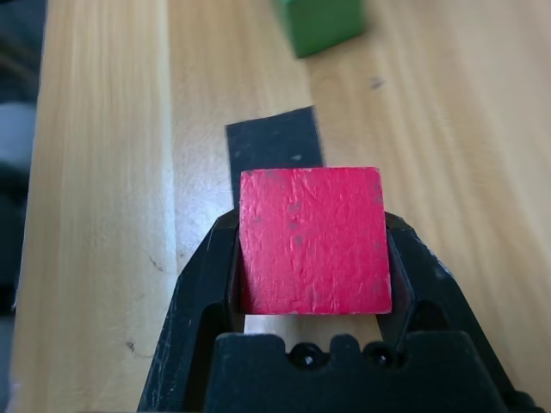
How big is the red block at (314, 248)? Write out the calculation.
Real span ≈ 4.4 cm
Edge pixels: (311, 168), (317, 314)
Apparent span = √((317 - 311)² + (314 - 168)²) = 146 px
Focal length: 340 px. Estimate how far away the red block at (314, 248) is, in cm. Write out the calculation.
Depth = focal length · real span / apparent span = 340 · 4.4 / 146 = 10.2 cm
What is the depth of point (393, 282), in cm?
9.5
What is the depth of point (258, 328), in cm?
15.0
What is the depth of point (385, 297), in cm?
9.5
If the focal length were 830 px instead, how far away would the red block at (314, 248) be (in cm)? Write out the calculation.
Depth = focal length · real span / apparent span = 830 · 4.4 / 146 = 25.0 cm
